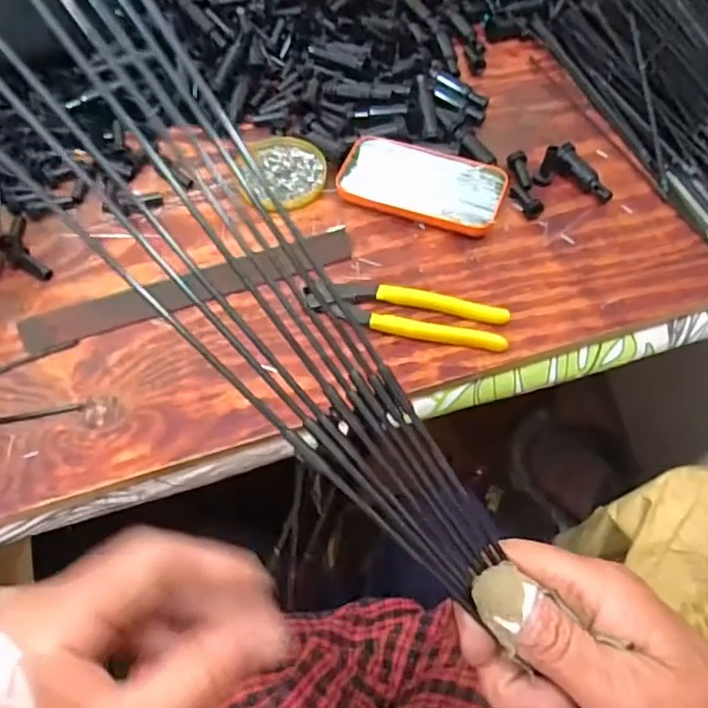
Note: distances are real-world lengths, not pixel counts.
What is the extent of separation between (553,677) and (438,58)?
2.024 feet

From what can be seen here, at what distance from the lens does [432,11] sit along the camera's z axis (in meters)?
0.692

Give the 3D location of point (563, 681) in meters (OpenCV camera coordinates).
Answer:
(0.073, 0.115, 0.210)

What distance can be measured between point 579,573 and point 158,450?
310 millimetres

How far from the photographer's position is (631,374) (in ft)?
3.580

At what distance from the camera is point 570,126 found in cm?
61.7

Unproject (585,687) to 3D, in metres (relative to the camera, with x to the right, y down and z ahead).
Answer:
(0.079, 0.113, 0.203)

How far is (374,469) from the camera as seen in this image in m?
0.228

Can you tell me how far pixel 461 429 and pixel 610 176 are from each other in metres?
0.692

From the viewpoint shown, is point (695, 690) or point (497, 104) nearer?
point (695, 690)

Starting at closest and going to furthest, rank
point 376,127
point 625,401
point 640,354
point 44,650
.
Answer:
point 44,650 → point 640,354 → point 376,127 → point 625,401

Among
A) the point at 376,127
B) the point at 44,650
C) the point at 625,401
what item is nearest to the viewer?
the point at 44,650

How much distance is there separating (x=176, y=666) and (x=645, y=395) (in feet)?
3.399

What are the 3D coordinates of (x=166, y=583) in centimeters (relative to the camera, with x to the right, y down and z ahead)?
(-6.6, 8.2, 21.6)

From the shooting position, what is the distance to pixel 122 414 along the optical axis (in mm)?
454

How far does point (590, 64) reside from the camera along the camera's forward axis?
0.654 meters

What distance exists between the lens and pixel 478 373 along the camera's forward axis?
47.4cm

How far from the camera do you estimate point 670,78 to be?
2.000ft

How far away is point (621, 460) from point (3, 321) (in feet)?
3.465

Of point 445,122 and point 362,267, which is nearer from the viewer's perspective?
point 362,267

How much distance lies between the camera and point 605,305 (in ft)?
1.632

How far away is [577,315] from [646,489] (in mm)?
250

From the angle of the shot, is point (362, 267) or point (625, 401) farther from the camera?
point (625, 401)
